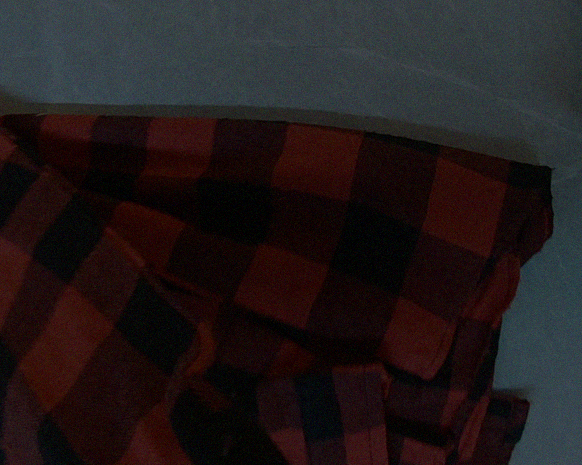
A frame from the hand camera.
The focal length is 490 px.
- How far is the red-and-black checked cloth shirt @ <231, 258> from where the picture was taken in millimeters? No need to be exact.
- ~245 mm
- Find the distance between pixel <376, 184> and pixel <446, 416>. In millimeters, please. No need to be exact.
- ~124 mm
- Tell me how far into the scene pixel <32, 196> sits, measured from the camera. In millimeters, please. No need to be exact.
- ~246 mm
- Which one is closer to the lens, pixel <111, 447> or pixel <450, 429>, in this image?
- pixel <111, 447>
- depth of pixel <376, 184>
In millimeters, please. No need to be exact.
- ~233 mm
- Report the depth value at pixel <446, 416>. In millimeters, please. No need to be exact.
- ~232 mm
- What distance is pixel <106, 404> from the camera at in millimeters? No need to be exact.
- ~206 mm
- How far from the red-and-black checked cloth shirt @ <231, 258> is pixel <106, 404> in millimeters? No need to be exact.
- ~95 mm
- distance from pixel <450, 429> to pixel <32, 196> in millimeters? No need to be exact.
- ~263 mm
